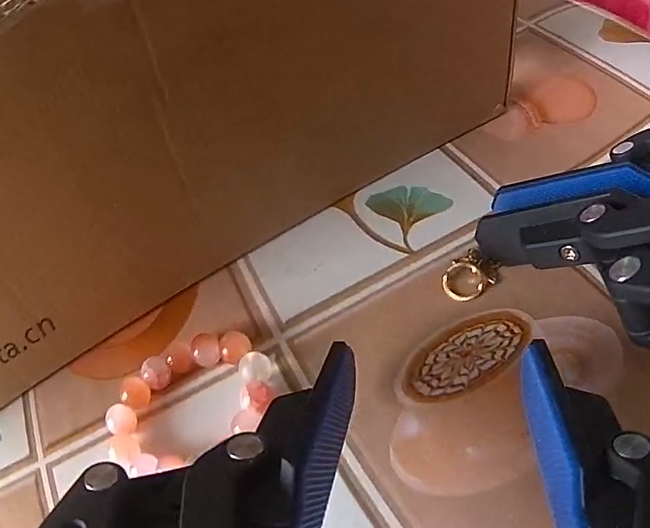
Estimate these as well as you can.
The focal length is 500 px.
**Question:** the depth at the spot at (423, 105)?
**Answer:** about 0.177 metres

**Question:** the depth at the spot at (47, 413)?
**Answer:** about 0.151 metres

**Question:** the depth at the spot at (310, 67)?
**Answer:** about 0.142 metres

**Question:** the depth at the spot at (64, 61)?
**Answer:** about 0.102 metres

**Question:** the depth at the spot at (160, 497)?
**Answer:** about 0.077 metres

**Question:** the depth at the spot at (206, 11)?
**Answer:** about 0.114 metres

